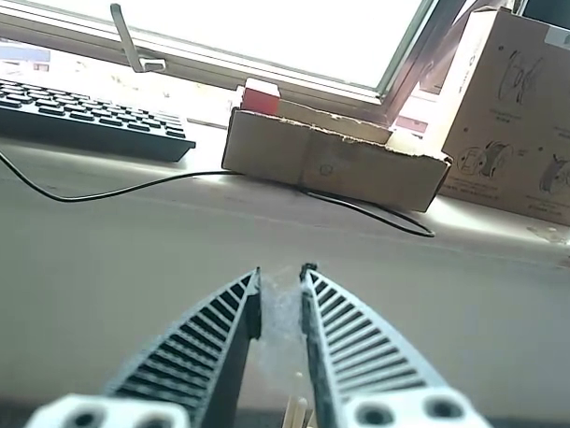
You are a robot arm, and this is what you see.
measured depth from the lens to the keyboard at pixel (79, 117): 309 millimetres
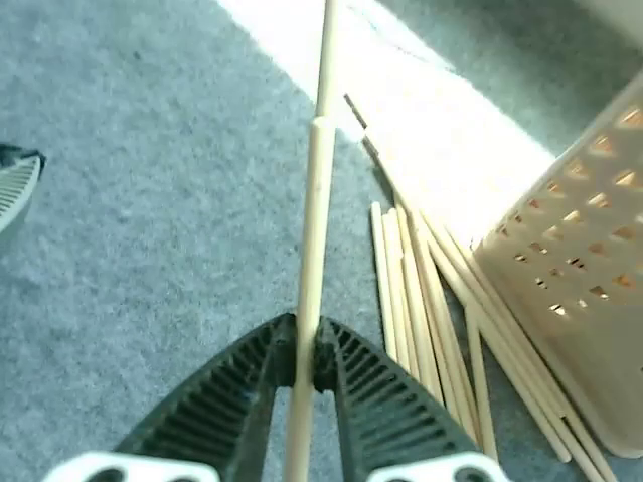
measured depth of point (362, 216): 274 millimetres
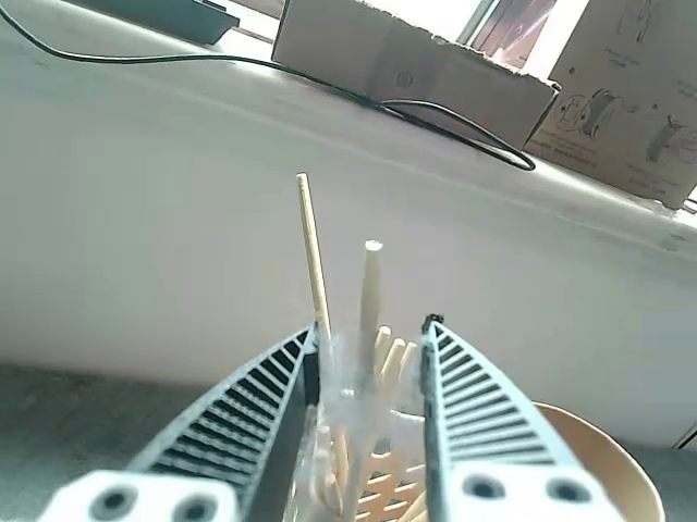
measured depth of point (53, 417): 364 millimetres
